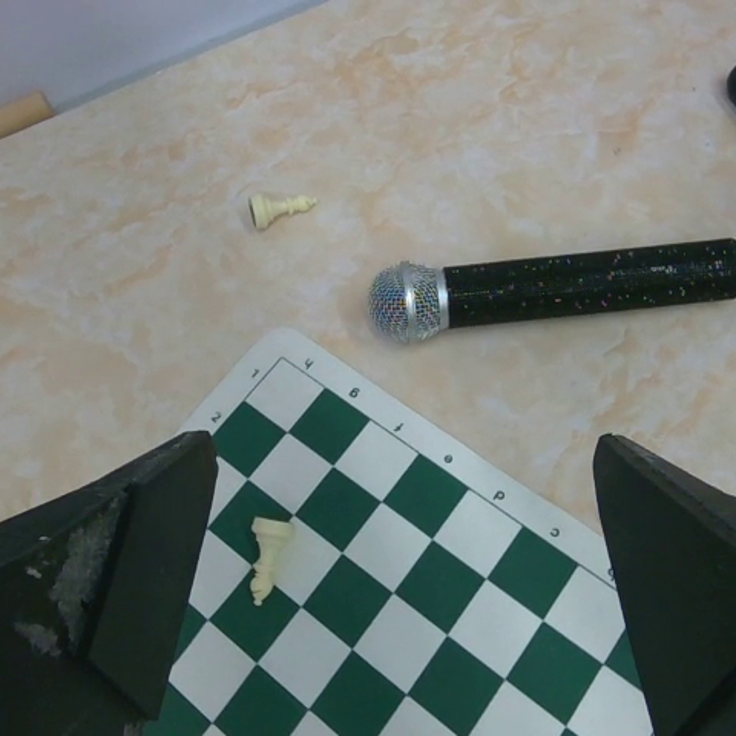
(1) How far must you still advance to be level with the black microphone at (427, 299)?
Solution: 0.204 metres.
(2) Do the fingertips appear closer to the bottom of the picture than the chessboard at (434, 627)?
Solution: No.
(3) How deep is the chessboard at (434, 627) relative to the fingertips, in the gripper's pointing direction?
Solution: 0.043 metres.
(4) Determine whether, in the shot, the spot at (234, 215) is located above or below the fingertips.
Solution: Above.
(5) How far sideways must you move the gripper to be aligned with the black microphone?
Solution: Right: 0.016 metres.
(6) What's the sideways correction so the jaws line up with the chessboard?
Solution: Right: 0.020 metres.
